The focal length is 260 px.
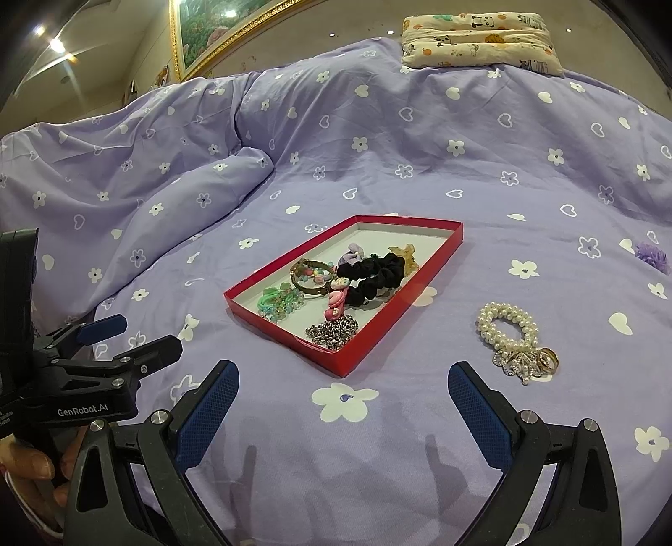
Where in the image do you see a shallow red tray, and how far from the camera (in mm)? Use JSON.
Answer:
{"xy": [444, 248], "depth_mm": 302}

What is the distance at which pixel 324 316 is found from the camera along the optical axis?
0.830ft

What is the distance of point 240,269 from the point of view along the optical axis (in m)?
0.420

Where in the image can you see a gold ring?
[548, 358]

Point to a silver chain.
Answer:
(333,330)

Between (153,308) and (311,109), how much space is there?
0.649 metres

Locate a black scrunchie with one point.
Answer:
(373, 275)

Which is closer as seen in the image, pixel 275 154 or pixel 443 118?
pixel 443 118

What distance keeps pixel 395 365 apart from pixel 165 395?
0.701 feet

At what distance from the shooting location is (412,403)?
15.4 centimetres

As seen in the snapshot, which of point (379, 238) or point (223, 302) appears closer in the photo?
point (223, 302)

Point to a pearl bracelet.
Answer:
(508,331)

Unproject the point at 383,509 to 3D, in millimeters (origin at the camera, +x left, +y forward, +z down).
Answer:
(-22, 96, 114)

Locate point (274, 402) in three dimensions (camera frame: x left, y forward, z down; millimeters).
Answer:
(48, 168, 82)

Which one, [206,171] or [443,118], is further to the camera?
[206,171]

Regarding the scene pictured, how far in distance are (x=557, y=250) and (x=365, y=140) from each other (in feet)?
1.662

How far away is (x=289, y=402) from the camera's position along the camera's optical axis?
0.547 ft

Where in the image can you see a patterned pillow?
[479, 33]

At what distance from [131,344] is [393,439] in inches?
16.28

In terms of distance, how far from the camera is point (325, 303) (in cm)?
30.0

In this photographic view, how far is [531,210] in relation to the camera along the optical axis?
0.362 m

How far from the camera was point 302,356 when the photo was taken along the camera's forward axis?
0.708 ft

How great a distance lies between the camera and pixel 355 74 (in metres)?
0.509
